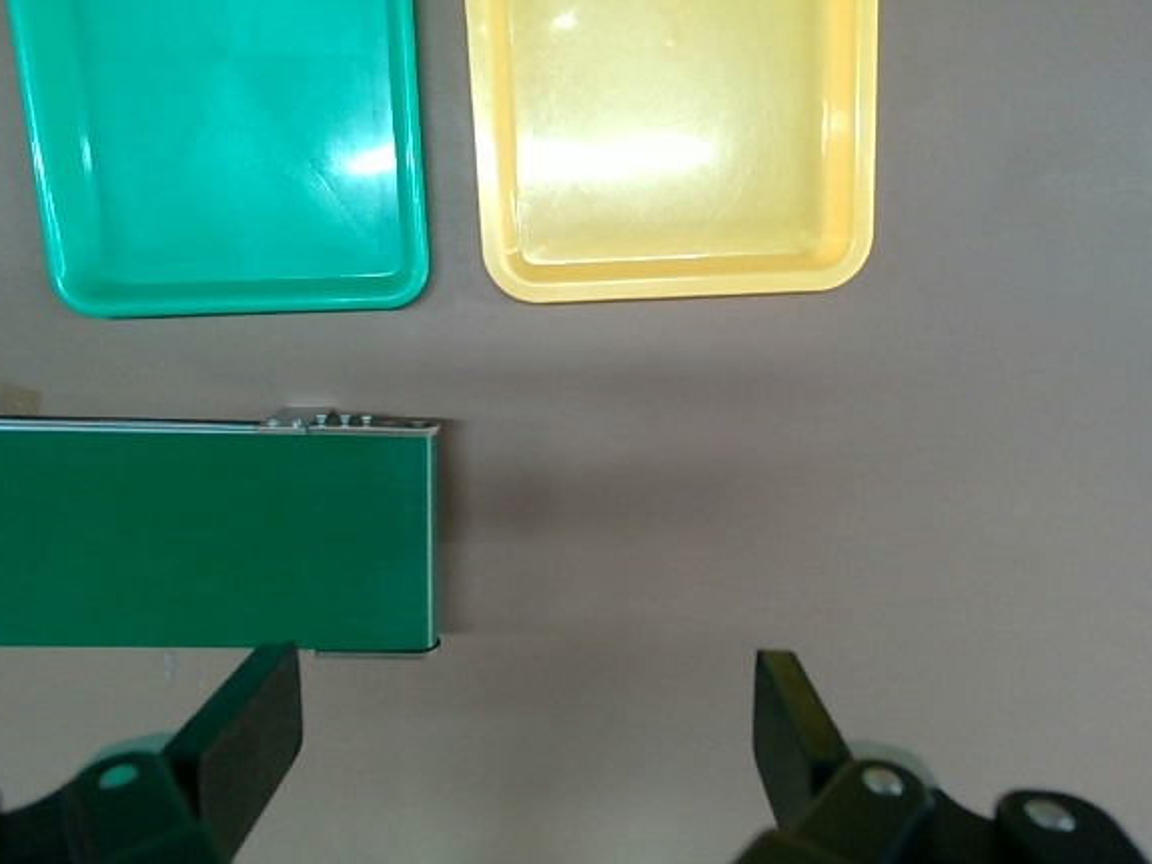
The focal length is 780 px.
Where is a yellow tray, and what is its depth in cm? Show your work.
Pixel: (672, 53)
Edges: (473, 102), (874, 102)
Apparent span = 874 − 473 = 401 px
True span ≈ 26.5 cm
Distance from the camera = focal length × true span ÷ apparent span = 780 × 26.5 ÷ 401 = 51.5 cm
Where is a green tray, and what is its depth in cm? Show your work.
Pixel: (217, 51)
Edges: (24, 111), (414, 96)
Apparent span = √((414 − 24)² + (111 − 96)²) = 390 px
True span ≈ 24.9 cm
Distance from the camera = focal length × true span ÷ apparent span = 780 × 24.9 ÷ 390 = 49.8 cm
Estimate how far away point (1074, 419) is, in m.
0.578
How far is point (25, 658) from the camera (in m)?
0.583
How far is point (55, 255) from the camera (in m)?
0.511
